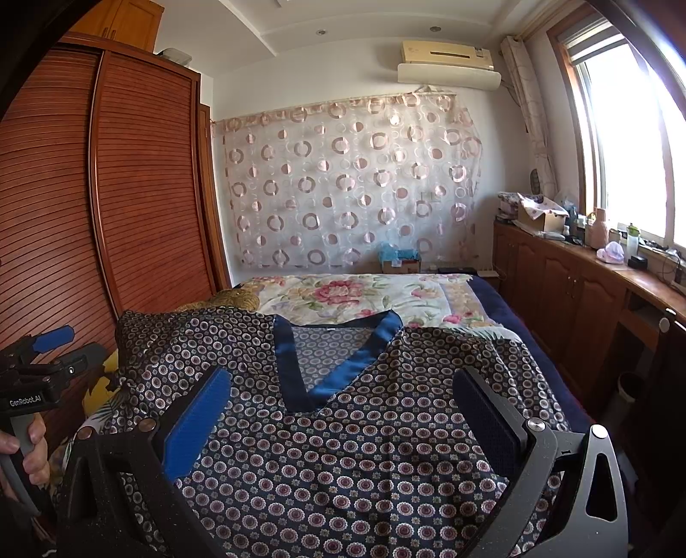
Please verify whether the lens is less than 400 mm from the bed seen at x=492, y=300.

No

how far is the bed seen at x=492, y=300 from the spot at x=193, y=284 in real life

Roughly 1405 mm

Which lies at the greater depth: the spot at x=475, y=456 or the spot at x=186, y=225?

The spot at x=186, y=225

Ranking the spot at x=505, y=184 and the spot at x=309, y=420 by distance from the camera, which comes out farther?

The spot at x=505, y=184

Between the spot at x=528, y=268 and the spot at x=193, y=284, which is at greater depth?

The spot at x=528, y=268

What distance is the spot at x=541, y=131 from the camera at?

Roughly 1221 mm

What's the straight distance from the spot at x=475, y=456 over to the spot at x=528, y=268?

Roughly 1656 mm

